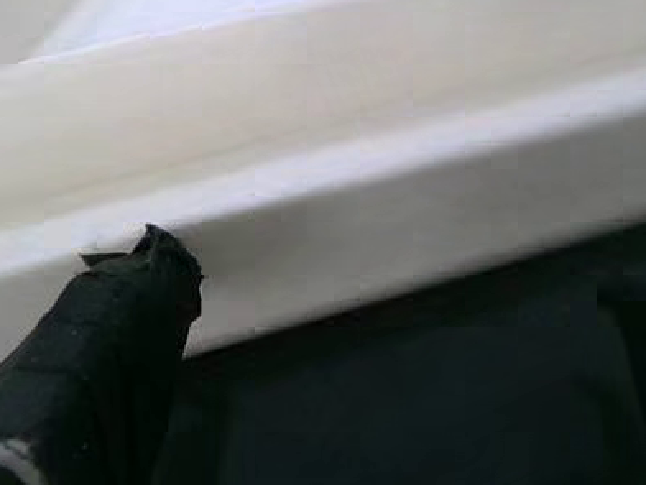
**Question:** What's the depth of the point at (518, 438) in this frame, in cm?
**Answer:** 11.5 cm

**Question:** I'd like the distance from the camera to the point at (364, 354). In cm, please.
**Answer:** 12.8 cm

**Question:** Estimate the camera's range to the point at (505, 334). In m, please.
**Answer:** 0.126 m

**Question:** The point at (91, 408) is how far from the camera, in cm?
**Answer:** 6.8 cm

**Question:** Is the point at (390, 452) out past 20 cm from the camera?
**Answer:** No

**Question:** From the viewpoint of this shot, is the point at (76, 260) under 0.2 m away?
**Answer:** Yes

